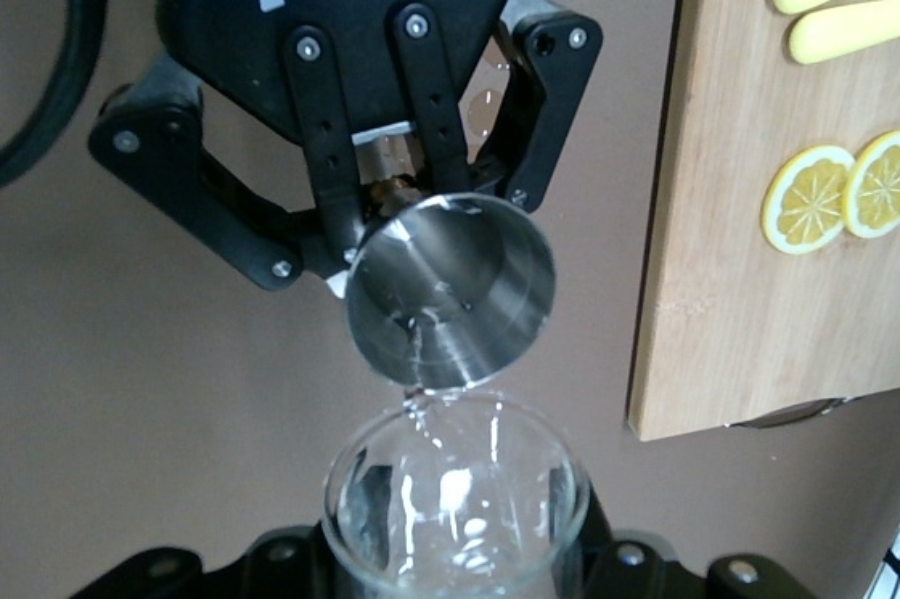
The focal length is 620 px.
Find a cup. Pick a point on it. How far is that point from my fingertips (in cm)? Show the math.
Where the fingertips would meet: pixel (477, 499), depth ≈ 16.4 cm
Cup: pixel (458, 495), depth ≈ 16.1 cm
Forward = object depth - fingertip depth = 16.1 - 16.4 = -0.3 cm
Right of the fingertips ≈ -0.5 cm
Down from the fingertips ≈ -0.2 cm
Straight-line distance = √(forward² + right² + down²) = √((-0.3)² + (-0.5)² + (-0.2)²) = 0.6 cm
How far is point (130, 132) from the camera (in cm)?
12.8
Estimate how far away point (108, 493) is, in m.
0.299
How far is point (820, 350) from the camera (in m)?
0.376
